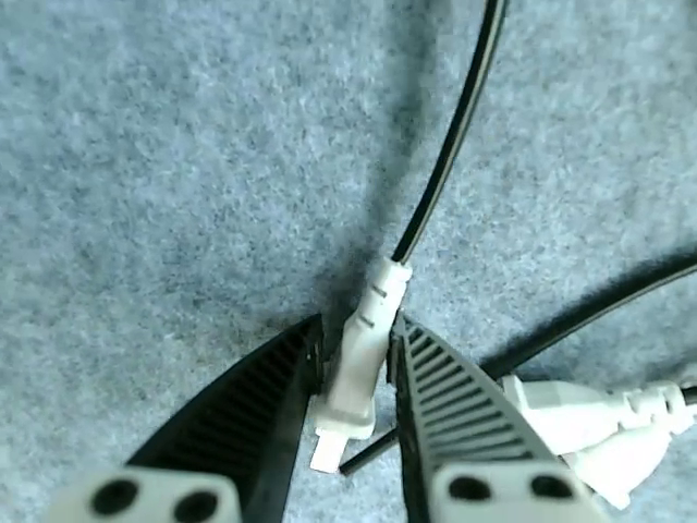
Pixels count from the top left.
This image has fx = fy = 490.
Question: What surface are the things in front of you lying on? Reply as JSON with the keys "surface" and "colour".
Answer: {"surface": "felt-like fabric or carpet", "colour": "bluish grey"}

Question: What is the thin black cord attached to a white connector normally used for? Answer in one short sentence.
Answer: It is normally used to carry electricity or signals between devices.

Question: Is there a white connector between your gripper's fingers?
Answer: Yes, a white connector is between my gripper's fingers.

Question: Find the distance between the grey carpet at (163, 163) and the camera. Round it.
Answer: 4 in.

